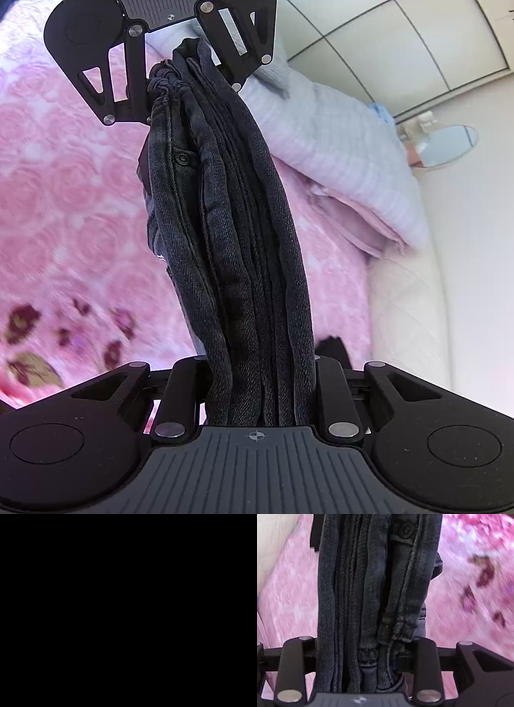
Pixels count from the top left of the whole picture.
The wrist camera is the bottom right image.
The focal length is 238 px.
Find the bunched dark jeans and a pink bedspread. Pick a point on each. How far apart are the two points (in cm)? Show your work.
Bunched dark jeans: pixel (380, 533), depth ≈ 9.1 cm
Pink bedspread: pixel (507, 590), depth ≈ 37.8 cm
Offset in the image plane ≈ 26.5 cm
Depth offset = 37.8 - 9.1 = 28.7 cm
Distance = sqrt(offset in the image plane^2 + depth offset^2) = sqrt(26.5^2 + 28.7^2) = 39.1 cm
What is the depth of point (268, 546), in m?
1.010
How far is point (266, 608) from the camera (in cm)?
104.4
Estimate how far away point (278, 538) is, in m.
1.013
